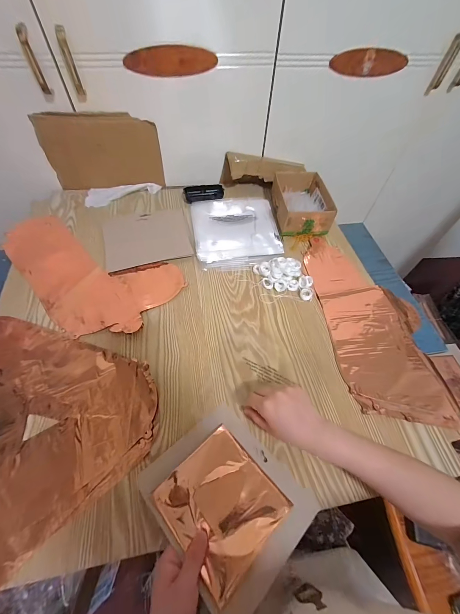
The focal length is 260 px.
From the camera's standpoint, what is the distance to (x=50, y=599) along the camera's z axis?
603 millimetres

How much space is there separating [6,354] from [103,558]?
0.36m

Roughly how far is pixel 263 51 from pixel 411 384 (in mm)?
779

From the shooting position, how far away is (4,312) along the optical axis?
50.2 cm

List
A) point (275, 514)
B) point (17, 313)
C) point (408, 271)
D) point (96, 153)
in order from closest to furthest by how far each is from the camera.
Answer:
point (275, 514)
point (17, 313)
point (96, 153)
point (408, 271)

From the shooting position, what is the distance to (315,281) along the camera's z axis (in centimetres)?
57.8

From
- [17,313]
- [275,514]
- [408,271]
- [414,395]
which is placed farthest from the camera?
[408,271]

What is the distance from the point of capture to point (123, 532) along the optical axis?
1.088 feet

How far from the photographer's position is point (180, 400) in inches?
16.85

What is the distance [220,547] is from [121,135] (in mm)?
773

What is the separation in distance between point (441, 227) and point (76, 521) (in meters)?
1.61

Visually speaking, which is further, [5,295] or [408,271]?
[408,271]

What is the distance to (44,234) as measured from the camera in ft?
2.13

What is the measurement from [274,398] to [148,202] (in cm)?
63.1

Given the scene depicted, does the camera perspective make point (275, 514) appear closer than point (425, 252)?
Yes

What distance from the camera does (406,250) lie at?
1359mm

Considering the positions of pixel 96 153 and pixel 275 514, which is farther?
pixel 96 153

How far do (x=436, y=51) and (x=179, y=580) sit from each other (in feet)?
5.27

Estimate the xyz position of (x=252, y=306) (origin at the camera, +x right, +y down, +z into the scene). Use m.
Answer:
(0.047, 0.000, 0.536)

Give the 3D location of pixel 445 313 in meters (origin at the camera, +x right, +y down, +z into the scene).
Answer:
(0.966, 0.029, 1.147)

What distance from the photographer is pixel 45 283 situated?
56.9 cm

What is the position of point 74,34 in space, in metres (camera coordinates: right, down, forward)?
(-0.317, -0.554, 0.522)

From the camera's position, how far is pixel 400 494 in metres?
0.30
